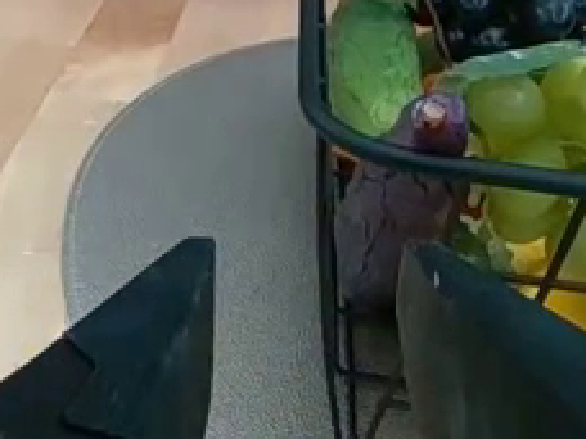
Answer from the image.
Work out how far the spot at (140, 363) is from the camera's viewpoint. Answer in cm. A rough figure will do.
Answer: ~7 centimetres.
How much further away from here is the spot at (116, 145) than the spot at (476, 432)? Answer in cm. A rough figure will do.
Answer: ~30 centimetres.
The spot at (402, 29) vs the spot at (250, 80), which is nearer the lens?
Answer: The spot at (402, 29).
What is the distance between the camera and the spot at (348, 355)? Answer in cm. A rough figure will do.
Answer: ~28 centimetres.
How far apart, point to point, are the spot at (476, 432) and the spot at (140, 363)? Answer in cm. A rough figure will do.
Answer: ~3 centimetres.
